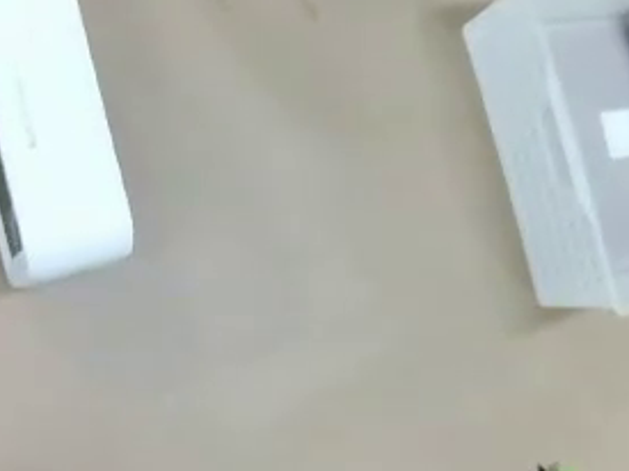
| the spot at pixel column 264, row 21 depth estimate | 0.464 m |
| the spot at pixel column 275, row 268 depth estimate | 0.445 m |
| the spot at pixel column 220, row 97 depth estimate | 0.444 m |
